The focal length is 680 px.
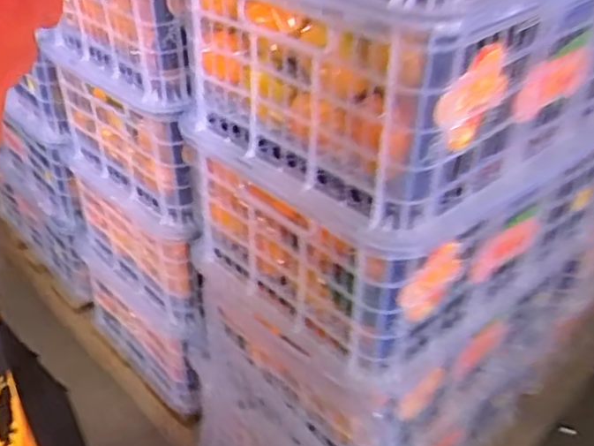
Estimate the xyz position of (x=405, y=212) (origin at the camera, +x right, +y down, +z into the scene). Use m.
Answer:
(0.081, -0.008, 0.529)

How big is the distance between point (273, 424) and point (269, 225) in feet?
0.81

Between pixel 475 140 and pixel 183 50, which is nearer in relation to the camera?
pixel 475 140

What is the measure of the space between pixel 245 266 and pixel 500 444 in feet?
1.96

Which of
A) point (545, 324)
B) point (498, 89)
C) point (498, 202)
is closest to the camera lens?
point (498, 89)

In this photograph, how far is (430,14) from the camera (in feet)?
1.45

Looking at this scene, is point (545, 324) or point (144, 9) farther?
point (545, 324)

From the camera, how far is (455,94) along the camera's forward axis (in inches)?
18.91

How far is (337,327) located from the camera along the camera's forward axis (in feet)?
2.13

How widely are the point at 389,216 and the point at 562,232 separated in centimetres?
31.4

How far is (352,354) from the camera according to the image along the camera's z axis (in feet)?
2.14

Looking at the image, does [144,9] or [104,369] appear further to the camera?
[104,369]

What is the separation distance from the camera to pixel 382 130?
0.51 metres

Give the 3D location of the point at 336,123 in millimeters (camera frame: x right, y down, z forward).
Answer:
(31, -79, 544)

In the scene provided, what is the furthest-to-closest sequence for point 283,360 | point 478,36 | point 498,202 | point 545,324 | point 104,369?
point 104,369 > point 545,324 > point 283,360 > point 498,202 > point 478,36

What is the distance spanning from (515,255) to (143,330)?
57.6cm

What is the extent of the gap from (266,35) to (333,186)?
13.8 cm

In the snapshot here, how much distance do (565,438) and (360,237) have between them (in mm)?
787

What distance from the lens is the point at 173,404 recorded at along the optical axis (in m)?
1.06

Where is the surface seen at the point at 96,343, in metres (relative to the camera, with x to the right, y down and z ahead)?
(-0.353, 0.212, 1.185)

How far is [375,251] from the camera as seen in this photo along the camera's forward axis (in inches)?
21.97

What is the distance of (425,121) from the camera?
49.1cm

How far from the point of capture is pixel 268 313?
730 millimetres
